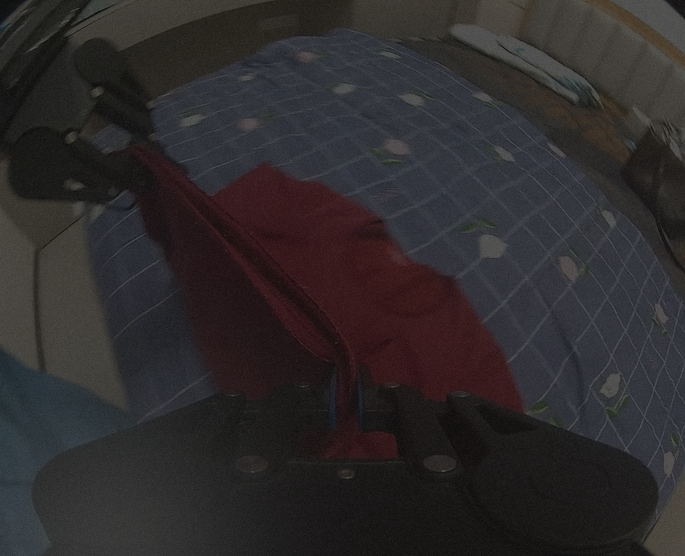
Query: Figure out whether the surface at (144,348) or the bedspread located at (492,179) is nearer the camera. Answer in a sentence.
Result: Of the bedspread located at (492,179) and the surface at (144,348), the shallower in depth is the surface at (144,348).
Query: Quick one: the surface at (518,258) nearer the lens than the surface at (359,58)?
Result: yes
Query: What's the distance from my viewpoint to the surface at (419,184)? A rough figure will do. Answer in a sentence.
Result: Seen from the camera, the surface at (419,184) lies at a depth of 20 in.
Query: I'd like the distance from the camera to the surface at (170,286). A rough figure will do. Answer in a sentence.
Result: In this image, the depth of the surface at (170,286) is roughly 16 in.
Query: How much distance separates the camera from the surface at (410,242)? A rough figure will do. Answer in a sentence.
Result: The surface at (410,242) has a depth from the camera of 18 in.
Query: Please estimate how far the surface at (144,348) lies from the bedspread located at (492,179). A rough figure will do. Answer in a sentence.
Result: The straight-line distance between the surface at (144,348) and the bedspread located at (492,179) is 25 in.
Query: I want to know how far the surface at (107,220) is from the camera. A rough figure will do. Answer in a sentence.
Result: Measured from the camera, the surface at (107,220) is 18 in away.
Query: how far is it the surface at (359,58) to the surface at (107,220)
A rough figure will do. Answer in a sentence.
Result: The 3D distance between the surface at (359,58) and the surface at (107,220) comes to 30 in.
